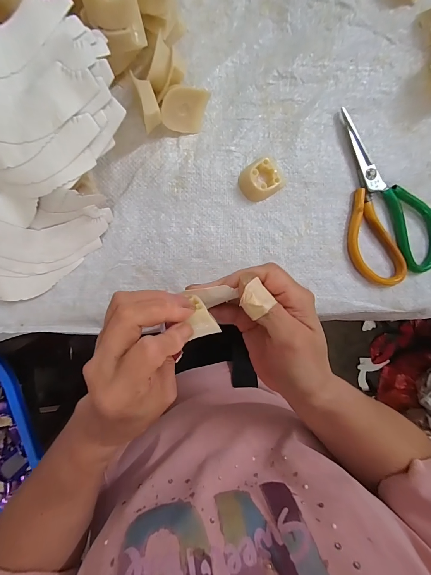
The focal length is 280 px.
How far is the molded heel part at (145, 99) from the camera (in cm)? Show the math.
Opposite edges: (131, 71), (149, 133)
Actual span ≈ 6.1 cm
Apparent span = sqrt((149 - 131)^2 + (133 - 71)^2) = 65 px
Distance from the camera = focal length * actual span / apparent span = 280 * 6.1 / 65 = 26.3 cm
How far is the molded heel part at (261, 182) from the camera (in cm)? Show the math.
Opposite edges: (241, 192), (278, 168)
Actual span ≈ 4.6 cm
Apparent span = sqrt((278 - 241)^2 + (192 - 168)^2) = 44 px
Distance from the camera = focal length * actual span / apparent span = 280 * 4.6 / 44 = 29.3 cm
